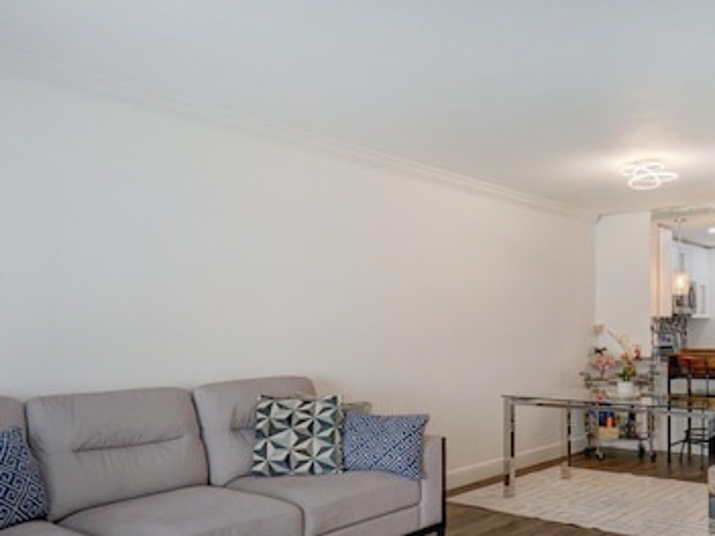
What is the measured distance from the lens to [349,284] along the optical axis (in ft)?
16.0

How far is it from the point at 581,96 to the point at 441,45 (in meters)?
0.96

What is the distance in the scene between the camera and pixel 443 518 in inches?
151

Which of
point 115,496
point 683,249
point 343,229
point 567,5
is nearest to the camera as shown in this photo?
point 567,5

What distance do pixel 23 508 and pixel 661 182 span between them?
460cm

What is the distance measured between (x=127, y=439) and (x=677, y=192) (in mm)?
4898

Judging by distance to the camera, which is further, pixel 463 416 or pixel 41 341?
pixel 463 416

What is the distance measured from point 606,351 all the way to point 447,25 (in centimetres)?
498

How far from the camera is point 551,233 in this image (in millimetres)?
6704

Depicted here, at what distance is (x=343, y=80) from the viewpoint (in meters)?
3.63

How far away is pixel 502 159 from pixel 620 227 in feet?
8.71

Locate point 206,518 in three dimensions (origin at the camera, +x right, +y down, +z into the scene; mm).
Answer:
(-603, 1021, 2945)

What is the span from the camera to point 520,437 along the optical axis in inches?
243

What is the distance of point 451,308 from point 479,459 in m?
1.29

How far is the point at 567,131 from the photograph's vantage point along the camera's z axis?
4276 mm

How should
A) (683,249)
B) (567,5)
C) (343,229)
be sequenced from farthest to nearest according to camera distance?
(683,249)
(343,229)
(567,5)

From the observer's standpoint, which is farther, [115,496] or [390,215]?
[390,215]

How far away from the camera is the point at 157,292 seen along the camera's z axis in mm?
3985

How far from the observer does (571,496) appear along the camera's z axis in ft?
16.2

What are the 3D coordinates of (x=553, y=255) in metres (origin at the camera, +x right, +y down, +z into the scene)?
(1.89, -0.12, 6.71)

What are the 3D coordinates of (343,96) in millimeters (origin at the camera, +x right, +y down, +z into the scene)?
(-57, -888, 3876)

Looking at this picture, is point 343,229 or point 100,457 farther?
point 343,229

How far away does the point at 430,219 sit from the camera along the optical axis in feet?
18.0
